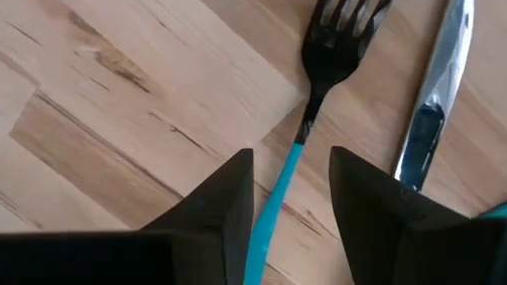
Prompt: In order to align with the teal-handled fork, should the arm translate left or right?
Response: Right

Prompt: Lateral shift needed to align the end effector with the knife?
Response: 2.5 inches to the right

Prompt: Along the line the hand is pointing, how far ahead of the fingertips does the teal-handled fork lie?
Response: About 1.6 inches

Prompt: how far forward along the tool axis is the knife relative to the finger tips
Response: About 1.4 inches

Prompt: Vertically, in the gripper's view, how far is the knife from the jaws' center line?
Response: 0.4 inches up

